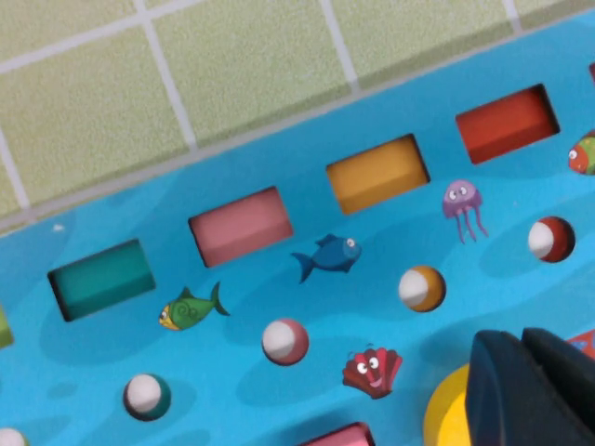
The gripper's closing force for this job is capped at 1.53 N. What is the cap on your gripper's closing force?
My gripper's closing force is capped at 1.53 N.
Could you check if the blue board at x=233, y=308 is closer to the camera than 7 centimetres?
no
Tell me the distance between the camera and the spot at pixel x=269, y=242. Give it in cm. Round it. Say it as you would aloud.
fifteen centimetres
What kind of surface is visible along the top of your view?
Beige tiles with pale grout lines
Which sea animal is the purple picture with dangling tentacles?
Jellyfish
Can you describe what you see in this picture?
A blue board with painted sea creatures, coloured rectangular slots and round holes lies by a tiled surface, with a dark gripper at the lower right edge.
In this photo, does the spot at pixel x=57, y=178 lie less than 8 centimetres from the point the shot was taken from?
no
